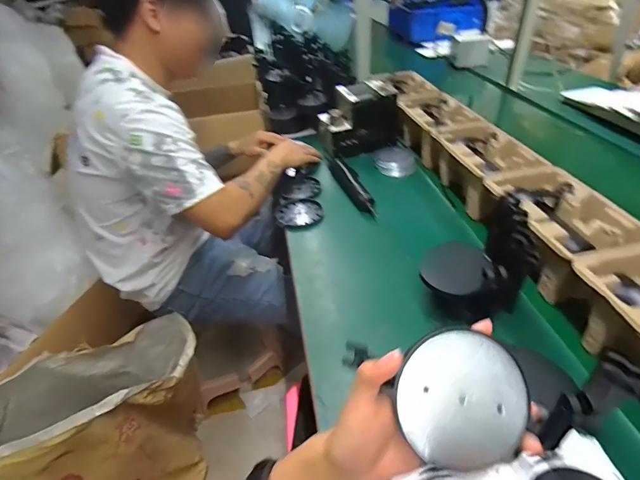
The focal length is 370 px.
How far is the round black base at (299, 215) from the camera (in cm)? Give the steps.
Edge pixels: (276, 219), (323, 209)
Real size ~ 10.2 cm
Size in pixels = sqrt((323 - 276)**2 + (219 - 209)**2) = 48 px
Distance = focal length * real size / size in pixels = 370 * 10.2 / 48 = 78.6 cm
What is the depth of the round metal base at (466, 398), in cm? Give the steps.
Edge pixels: (385, 389), (528, 390)
Real size ~ 10.4 cm
Size in pixels = sqrt((528 - 385)**2 + (390 - 389)**2) = 143 px
Distance = focal length * real size / size in pixels = 370 * 10.4 / 143 = 26.9 cm
